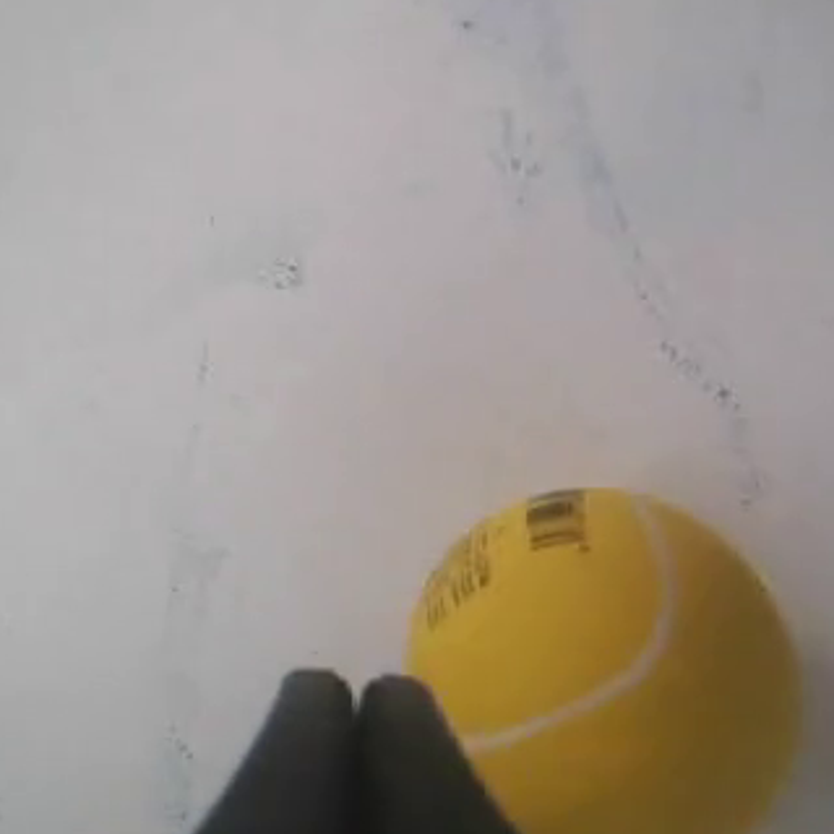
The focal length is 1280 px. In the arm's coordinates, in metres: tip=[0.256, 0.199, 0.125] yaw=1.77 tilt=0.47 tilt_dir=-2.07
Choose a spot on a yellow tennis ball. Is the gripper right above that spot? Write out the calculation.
Yellow tennis ball: at (608, 686)
Where the gripper would land: (483, 660)
Gap right in the picture ~ 0.016 m
Gap up in the picture ~ -0.002 m
Picture right, in the arm's axes = (cos(yaw), sin(yaw)) = (cos(1.77), sin(1.77)) = (-0.198, 0.980)
Picture up, in the arm's axes = (-sin(yaw), cos(yaw)) = (-0.980, -0.198)
Move = gap right * picture right + gap up * picture up = 0.016 * (-0.198, 0.980) + (-0.002) * (-0.980, -0.198) = (-0.001, 0.016) m
New position = tip + move = (0.256, 0.199) + (-0.001, 0.016) = (0.255, 0.215) m
Length of the move = sqrt((-0.001)**2 + 0.016**2) = 0.016 m
Lined up (within 0.02 m)? 0.016 < 0.02, so yes
